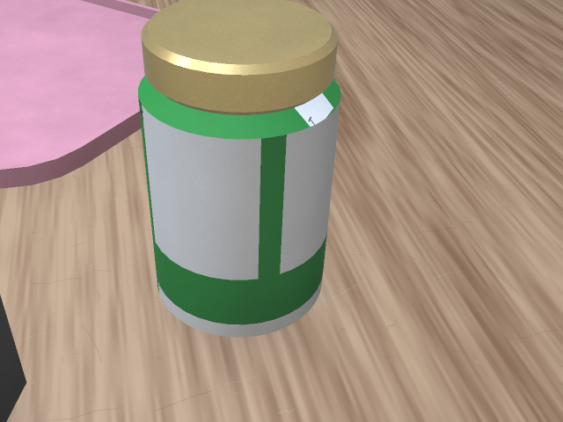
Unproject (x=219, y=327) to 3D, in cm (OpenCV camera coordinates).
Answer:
(-2.1, 4.0, 22.8)

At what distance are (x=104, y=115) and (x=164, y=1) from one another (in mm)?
185

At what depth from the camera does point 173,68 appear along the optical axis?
0.584 ft

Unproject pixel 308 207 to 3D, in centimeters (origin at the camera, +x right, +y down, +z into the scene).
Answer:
(0.8, -0.1, 20.8)

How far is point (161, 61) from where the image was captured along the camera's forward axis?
0.18 metres

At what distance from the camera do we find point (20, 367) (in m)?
0.21

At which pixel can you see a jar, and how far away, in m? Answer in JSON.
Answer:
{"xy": [239, 159], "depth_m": 0.186}

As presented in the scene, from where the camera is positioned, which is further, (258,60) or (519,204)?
(519,204)

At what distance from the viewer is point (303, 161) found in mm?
195

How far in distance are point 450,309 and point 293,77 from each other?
12.1 centimetres

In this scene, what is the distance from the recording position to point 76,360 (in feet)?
0.74

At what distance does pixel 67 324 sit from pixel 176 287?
0.151 ft

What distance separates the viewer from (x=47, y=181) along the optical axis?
31.1 cm

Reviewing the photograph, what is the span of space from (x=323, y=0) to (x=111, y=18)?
0.540 ft

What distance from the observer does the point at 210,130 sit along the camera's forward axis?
7.20 inches

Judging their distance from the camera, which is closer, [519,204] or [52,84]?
[519,204]

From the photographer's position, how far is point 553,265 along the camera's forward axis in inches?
10.88

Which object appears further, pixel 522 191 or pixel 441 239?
pixel 522 191
